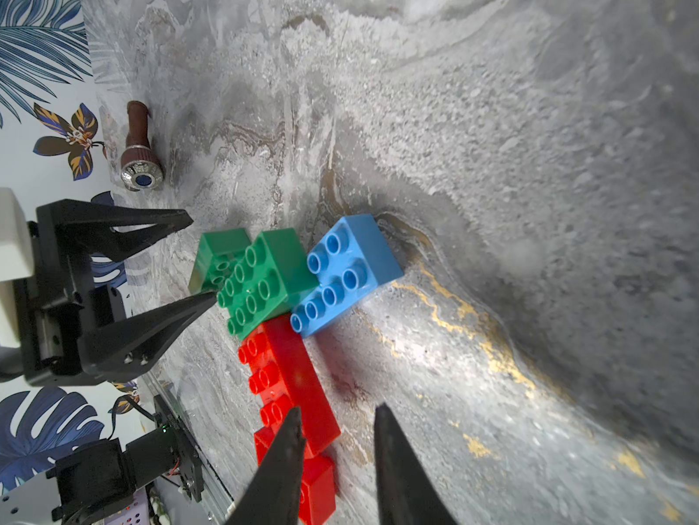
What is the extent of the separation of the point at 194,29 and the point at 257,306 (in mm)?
216

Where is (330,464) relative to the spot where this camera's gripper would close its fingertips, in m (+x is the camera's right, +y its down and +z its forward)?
(-0.010, 0.069, 0.090)

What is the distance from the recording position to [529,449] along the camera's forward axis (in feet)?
0.355

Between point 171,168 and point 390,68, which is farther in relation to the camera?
point 171,168

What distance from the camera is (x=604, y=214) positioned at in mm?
84

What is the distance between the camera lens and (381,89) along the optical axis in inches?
4.87

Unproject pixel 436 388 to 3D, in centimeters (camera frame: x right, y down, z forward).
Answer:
(3.8, 5.1, 13.0)

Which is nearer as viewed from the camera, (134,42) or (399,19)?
(399,19)

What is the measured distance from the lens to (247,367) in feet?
0.833

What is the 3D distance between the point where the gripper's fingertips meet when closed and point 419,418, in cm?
5.7

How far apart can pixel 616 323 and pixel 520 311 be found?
24mm

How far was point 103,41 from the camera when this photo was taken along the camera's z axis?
420mm

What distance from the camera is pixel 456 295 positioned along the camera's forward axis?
0.117 meters

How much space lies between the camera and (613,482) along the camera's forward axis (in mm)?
93

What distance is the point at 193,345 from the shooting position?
34.8 cm

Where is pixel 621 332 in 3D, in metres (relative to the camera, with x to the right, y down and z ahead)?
(0.077, 0.019, 0.086)

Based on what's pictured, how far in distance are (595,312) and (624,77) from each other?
60mm

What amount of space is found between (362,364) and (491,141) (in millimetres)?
113

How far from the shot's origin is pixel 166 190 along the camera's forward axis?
32.3cm

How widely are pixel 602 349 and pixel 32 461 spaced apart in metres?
0.943

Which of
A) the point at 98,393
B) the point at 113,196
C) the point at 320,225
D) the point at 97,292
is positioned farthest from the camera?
the point at 98,393

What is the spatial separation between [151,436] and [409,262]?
538mm

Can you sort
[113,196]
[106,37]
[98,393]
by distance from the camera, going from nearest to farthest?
[106,37] < [113,196] < [98,393]

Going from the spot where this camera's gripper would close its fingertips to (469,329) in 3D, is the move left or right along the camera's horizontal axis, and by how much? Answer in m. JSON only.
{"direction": "right", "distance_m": 0.048}

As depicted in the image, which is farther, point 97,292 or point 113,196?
point 113,196

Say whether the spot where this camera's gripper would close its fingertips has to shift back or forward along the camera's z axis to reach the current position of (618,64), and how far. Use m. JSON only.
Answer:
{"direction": "back", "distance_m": 0.019}

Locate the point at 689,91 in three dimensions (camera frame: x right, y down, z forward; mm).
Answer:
(80, -37, 70)
